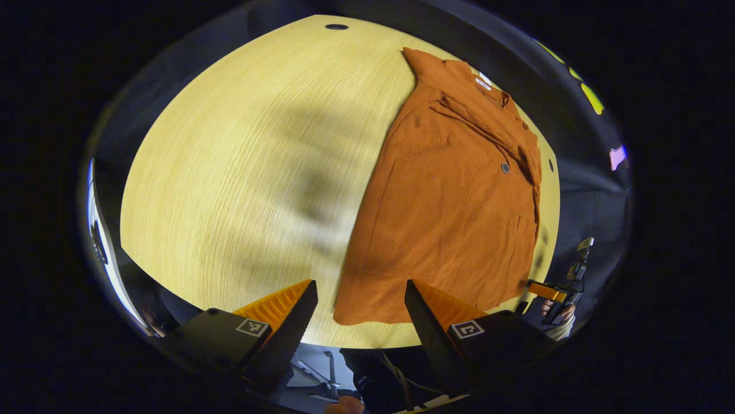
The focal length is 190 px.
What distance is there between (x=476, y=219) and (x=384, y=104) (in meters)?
0.25

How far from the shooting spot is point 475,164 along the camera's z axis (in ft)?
0.87

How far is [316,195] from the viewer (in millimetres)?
205

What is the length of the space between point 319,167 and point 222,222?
145 mm

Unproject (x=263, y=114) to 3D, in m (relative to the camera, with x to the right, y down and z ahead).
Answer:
(-0.134, -0.142, 0.183)

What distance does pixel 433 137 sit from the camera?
0.24m

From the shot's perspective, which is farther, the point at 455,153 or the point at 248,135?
the point at 455,153

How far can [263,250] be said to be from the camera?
189mm

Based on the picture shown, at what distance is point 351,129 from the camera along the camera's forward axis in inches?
8.44

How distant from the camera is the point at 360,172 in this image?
0.714ft

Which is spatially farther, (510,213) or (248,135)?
(510,213)

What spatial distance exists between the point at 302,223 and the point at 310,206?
24mm

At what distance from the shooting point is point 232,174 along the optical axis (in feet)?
0.58

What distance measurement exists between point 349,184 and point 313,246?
9.3 cm

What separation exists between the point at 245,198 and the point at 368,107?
0.21m

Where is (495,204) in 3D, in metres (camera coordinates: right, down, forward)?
(0.238, -0.011, 0.276)

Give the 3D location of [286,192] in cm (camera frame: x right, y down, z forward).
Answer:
(-9.1, -2.3, 19.6)

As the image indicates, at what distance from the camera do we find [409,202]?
22.6cm

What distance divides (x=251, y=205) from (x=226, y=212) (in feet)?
0.12

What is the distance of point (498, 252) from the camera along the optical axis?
27.8 centimetres
